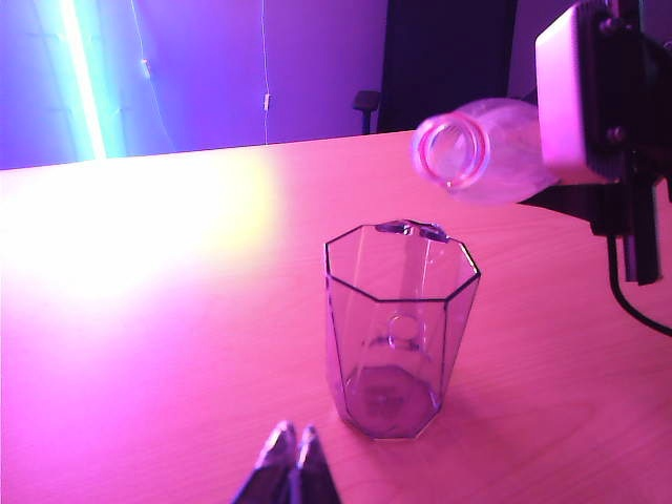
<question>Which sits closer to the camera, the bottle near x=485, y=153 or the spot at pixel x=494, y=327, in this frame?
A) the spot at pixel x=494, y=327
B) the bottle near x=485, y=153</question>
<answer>B)</answer>
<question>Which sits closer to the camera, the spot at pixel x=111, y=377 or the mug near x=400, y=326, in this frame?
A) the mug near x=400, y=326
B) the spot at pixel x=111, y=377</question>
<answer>A)</answer>
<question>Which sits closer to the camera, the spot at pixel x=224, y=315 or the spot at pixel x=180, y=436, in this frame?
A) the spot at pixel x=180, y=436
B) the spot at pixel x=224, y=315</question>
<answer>A)</answer>
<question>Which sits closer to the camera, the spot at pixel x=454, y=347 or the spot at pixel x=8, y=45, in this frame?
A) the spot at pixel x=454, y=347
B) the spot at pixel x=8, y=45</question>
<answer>A)</answer>
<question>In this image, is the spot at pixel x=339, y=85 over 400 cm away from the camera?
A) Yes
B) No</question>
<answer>B)</answer>
